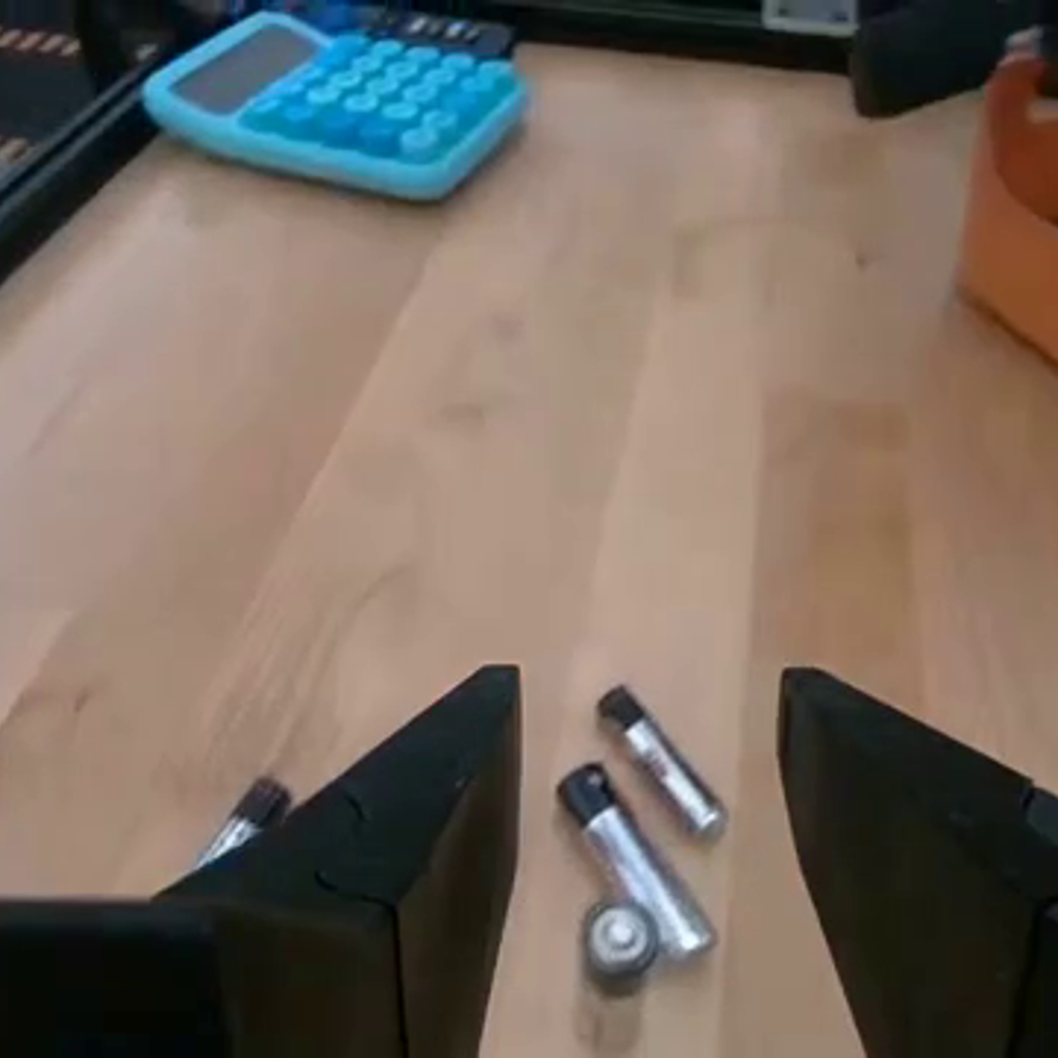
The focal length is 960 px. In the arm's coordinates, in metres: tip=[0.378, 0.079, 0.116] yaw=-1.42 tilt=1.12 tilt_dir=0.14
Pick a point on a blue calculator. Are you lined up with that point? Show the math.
Blue calculator: at (360, 113)
Going straight down, the gripper lands at: (622, 1044)
Offset right in the picture ≈ -0.106 m
Offset up in the picture ≈ 0.363 m
Picture right, in the arm's axes = (cos(yaw), sin(yaw)) = (cos(-1.42), sin(-1.42)) = (0.150, -0.989)
Picture up, in the arm's axes = (-sin(yaw), cos(yaw)) = (0.989, 0.150)
Move = offset right · picture right + offset up · picture up = -0.106 · (0.150, -0.989) + 0.363 · (0.989, 0.150) = (0.343, 0.159) m
Target = tip + move = (0.378, 0.079) + (0.343, 0.159) = (0.721, 0.238) m
Length of the move = √(0.343² + 0.159²) = 0.378 m
Lined up (within 0.02 m)? 0.378 ≥ 0.02, so no
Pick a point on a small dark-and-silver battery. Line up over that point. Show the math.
Small dark-and-silver battery: at (615, 930)
Going straight down, the gripper lands at: (622, 1044)
Offset right in the picture ≈ -0.001 m
Offset up in the picture ≈ 0.022 m
Picture right, in the arm's axes = (cos(yaw), sin(yaw)) = (cos(-1.42), sin(-1.42)) = (0.150, -0.989)
Picture up, in the arm's axes = (-sin(yaw), cos(yaw)) = (0.989, 0.150)
Move = offset right · picture right + offset up · picture up = -0.001 · (0.150, -0.989) + 0.022 · (0.989, 0.150) = (0.022, 0.004) m
Target = tip + move = (0.378, 0.079) + (0.022, 0.004) = (0.400, 0.083) m
Length of the move = √(0.022² + 0.004²) = 0.022 m
Lined up already (within 0.02 m)? 0.022 ≥ 0.02, so no
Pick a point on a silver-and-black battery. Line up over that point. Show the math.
Silver-and-black battery: at (627, 721)
Going straight down, the gripper lands at: (622, 1044)
Offset right in the picture ≈ 0.003 m
Offset up in the picture ≈ 0.072 m
Picture right, in the arm's axes = (cos(yaw), sin(yaw)) = (cos(-1.42), sin(-1.42)) = (0.150, -0.989)
Picture up, in the arm's axes = (-sin(yaw), cos(yaw)) = (0.989, 0.150)
Move = offset right · picture right + offset up · picture up = 0.003 · (0.150, -0.989) + 0.072 · (0.989, 0.150) = (0.072, 0.008) m
Target = tip + move = (0.378, 0.079) + (0.072, 0.008) = (0.450, 0.087) m
Length of the move = √(0.072² + 0.008²) = 0.072 m
Lined up already (within 0.02 m)? 0.072 ≥ 0.02, so no
